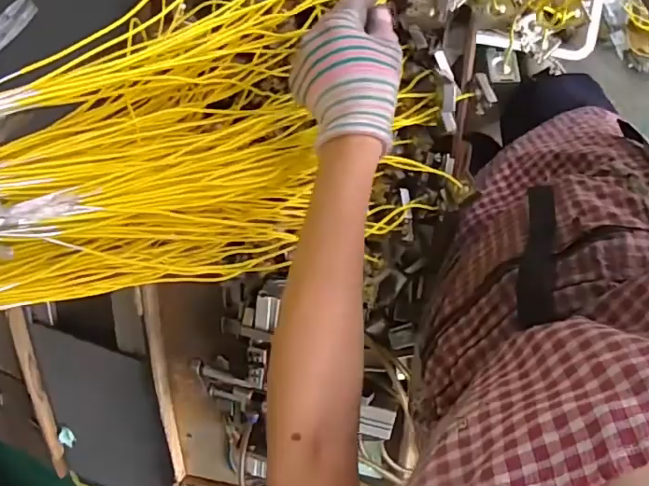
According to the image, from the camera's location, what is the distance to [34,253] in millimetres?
395

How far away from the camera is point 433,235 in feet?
2.14

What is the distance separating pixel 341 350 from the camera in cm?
38.7

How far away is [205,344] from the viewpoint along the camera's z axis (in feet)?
2.68

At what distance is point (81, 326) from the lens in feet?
3.11

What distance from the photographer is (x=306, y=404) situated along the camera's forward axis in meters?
0.36

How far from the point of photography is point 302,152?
0.47 meters

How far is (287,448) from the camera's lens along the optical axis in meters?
0.35

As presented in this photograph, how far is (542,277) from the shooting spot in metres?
0.41
